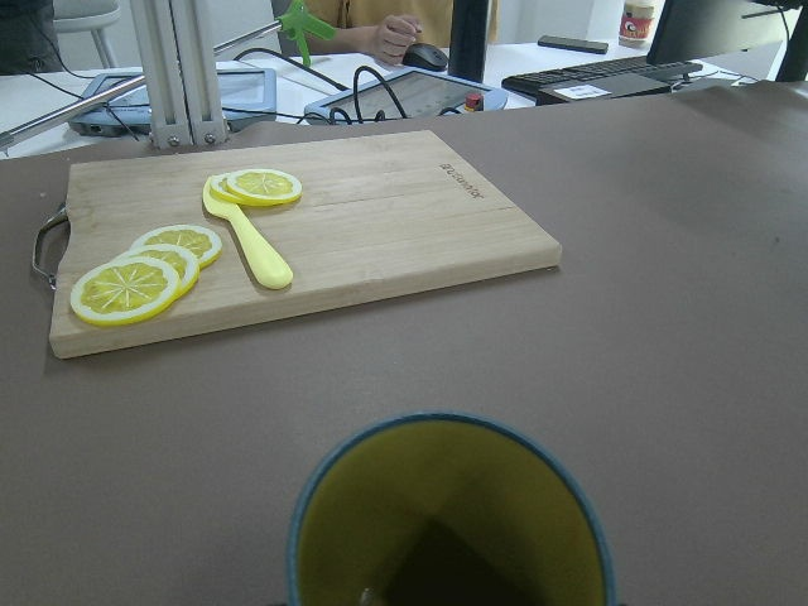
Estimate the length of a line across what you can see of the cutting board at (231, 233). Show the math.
Physical size ~ 32.2 cm
Edges: (61, 263), (494, 187)
Size in pixels = sqrt((494 - 61)**2 + (263 - 187)**2) = 440 px
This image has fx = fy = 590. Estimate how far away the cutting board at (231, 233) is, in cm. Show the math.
Depth = focal length * physical size / size in pixels = 590 * 32.2 / 440 = 43.2 cm
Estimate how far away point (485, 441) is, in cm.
19.4
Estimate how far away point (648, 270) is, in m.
0.428
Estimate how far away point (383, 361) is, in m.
0.335
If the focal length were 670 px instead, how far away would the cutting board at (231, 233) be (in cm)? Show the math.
Depth = focal length * physical size / size in pixels = 670 * 32.2 / 440 = 49.0 cm
